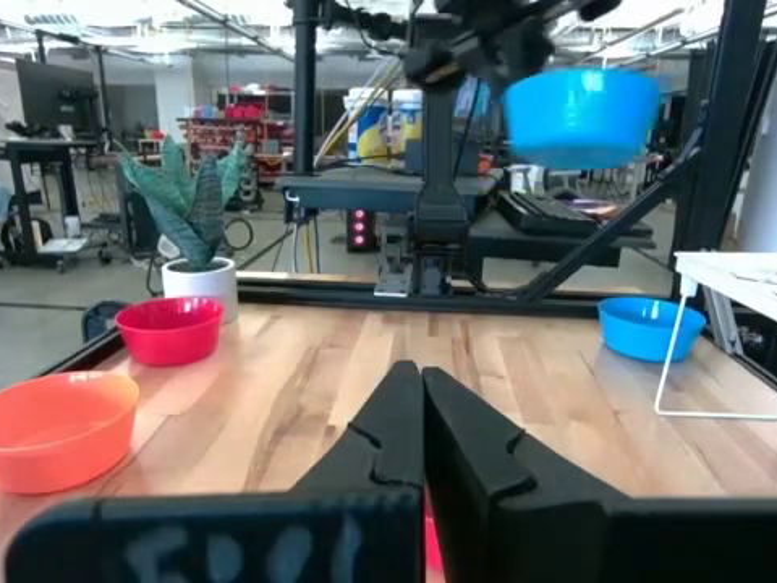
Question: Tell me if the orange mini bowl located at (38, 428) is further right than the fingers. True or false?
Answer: false

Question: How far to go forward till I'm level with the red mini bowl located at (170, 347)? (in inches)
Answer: approximately 13.1 inches

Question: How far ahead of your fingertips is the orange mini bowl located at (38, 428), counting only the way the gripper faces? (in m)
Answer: approximately 0.221 meters

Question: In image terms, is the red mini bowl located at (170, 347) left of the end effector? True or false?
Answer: true

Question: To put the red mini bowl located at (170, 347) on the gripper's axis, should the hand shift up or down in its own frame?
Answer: down

